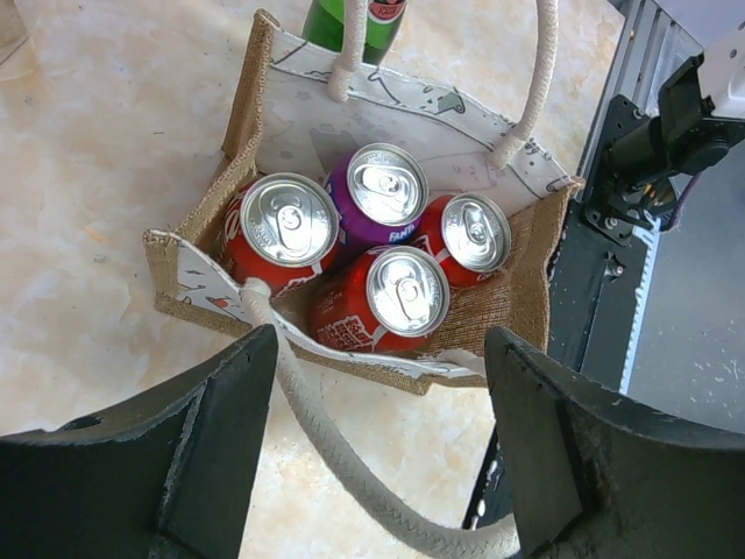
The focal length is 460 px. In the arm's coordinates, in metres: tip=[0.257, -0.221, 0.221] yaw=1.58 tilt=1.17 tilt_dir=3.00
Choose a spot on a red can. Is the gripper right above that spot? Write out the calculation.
Red can: at (389, 302)
Spot straight below the gripper: (291, 378)
Offset right in the picture ≈ 0.036 m
Offset up in the picture ≈ 0.036 m
Picture right, in the arm's axes = (cos(yaw), sin(yaw)) = (cos(1.58), sin(1.58)) = (-0.009, 1.000)
Picture up, in the arm's axes = (-sin(yaw), cos(yaw)) = (-1.000, -0.009)
Move = offset right × picture right + offset up × picture up = 0.036 × (-0.009, 1.000) + 0.036 × (-1.000, -0.009) = (-0.036, 0.036) m
Target = tip + move = (0.257, -0.221) + (-0.036, 0.036) = (0.221, -0.185) m
Length of the move = √((-0.036)² + 0.036²) = 0.051 m
Lined up (within 0.02 m)? 0.051 ≥ 0.02, so no
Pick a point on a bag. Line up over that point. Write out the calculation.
Bag: at (285, 127)
Spot straight below the gripper: (291, 378)
Offset right in the picture ≈ -0.025 m
Offset up in the picture ≈ 0.156 m
Picture right, in the arm's axes = (cos(yaw), sin(yaw)) = (cos(1.58), sin(1.58)) = (-0.009, 1.000)
Picture up, in the arm's axes = (-sin(yaw), cos(yaw)) = (-1.000, -0.009)
Move = offset right × picture right + offset up × picture up = -0.025 × (-0.009, 1.000) + 0.156 × (-1.000, -0.009) = (-0.156, -0.026) m
Target = tip + move = (0.257, -0.221) + (-0.156, -0.026) = (0.101, -0.247) m
Length of the move = √((-0.156)² + (-0.026)²) = 0.158 m
Lined up to begin with (within 0.02 m)? 0.158 ≥ 0.02, so no
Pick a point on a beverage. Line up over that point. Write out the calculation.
Beverage: at (281, 233)
Spot straight below the gripper: (291, 378)
Offset right in the picture ≈ -0.026 m
Offset up in the picture ≈ 0.067 m
Picture right, in the arm's axes = (cos(yaw), sin(yaw)) = (cos(1.58), sin(1.58)) = (-0.009, 1.000)
Picture up, in the arm's axes = (-sin(yaw), cos(yaw)) = (-1.000, -0.009)
Move = offset right × picture right + offset up × picture up = -0.026 × (-0.009, 1.000) + 0.067 × (-1.000, -0.009) = (-0.067, -0.027) m
Target = tip + move = (0.257, -0.221) + (-0.067, -0.027) = (0.190, -0.248) m
Length of the move = √((-0.067)² + (-0.027)²) = 0.072 m
Lined up to begin with (within 0.02 m)? 0.072 ≥ 0.02, so no
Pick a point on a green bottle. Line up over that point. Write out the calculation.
Green bottle: at (324, 22)
Spot straight below the gripper: (291, 378)
Offset right in the picture ≈ -0.001 m
Offset up in the picture ≈ 0.256 m
Picture right, in the arm's axes = (cos(yaw), sin(yaw)) = (cos(1.58), sin(1.58)) = (-0.009, 1.000)
Picture up, in the arm's axes = (-sin(yaw), cos(yaw)) = (-1.000, -0.009)
Move = offset right × picture right + offset up × picture up = -0.001 × (-0.009, 1.000) + 0.256 × (-1.000, -0.009) = (-0.256, -0.003) m
Target = tip + move = (0.257, -0.221) + (-0.256, -0.003) = (0.001, -0.224) m
Length of the move = √((-0.256)² + (-0.003)²) = 0.256 m
Lined up to begin with (within 0.02 m)? 0.256 ≥ 0.02, so no
